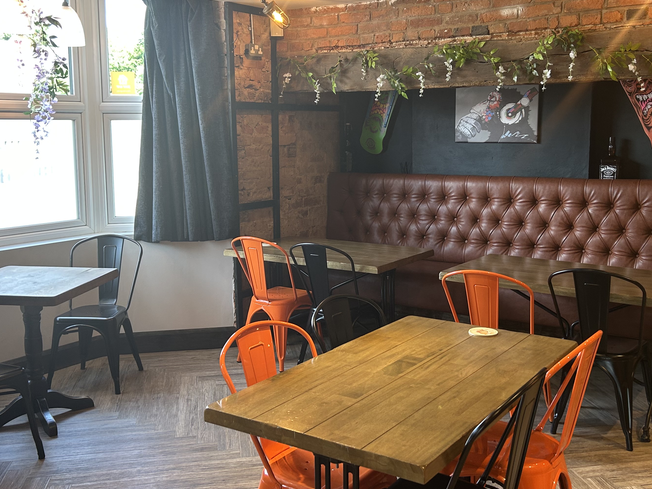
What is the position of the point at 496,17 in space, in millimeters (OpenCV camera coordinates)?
(1073, -1421, 4335)

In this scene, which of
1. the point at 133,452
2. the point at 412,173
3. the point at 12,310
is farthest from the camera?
the point at 412,173

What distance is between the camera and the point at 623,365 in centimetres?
343

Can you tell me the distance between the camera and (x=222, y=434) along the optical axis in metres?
3.78

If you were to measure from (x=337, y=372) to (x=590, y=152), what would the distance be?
10.5 feet

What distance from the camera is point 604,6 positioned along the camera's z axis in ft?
13.0

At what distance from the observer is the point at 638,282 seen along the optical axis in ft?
12.2

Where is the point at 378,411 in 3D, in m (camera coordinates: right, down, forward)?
(0.16, 0.49, 2.10)

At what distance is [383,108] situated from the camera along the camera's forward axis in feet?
18.9

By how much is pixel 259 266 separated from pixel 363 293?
0.99 meters

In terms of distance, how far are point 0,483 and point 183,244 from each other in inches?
86.8

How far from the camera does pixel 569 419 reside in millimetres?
2364

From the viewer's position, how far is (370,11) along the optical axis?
483 centimetres

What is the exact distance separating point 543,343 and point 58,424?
8.71 ft

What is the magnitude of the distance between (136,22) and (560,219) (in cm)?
330

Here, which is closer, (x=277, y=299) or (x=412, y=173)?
(x=277, y=299)

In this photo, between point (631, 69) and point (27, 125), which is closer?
point (631, 69)

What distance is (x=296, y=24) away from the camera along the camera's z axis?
5208mm

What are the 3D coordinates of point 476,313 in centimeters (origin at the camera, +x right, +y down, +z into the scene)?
(75, 34, 350)

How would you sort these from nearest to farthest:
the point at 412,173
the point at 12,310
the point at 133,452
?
the point at 133,452 < the point at 12,310 < the point at 412,173

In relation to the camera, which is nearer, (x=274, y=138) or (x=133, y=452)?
(x=133, y=452)

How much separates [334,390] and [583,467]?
166 cm

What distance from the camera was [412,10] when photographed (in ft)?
15.3
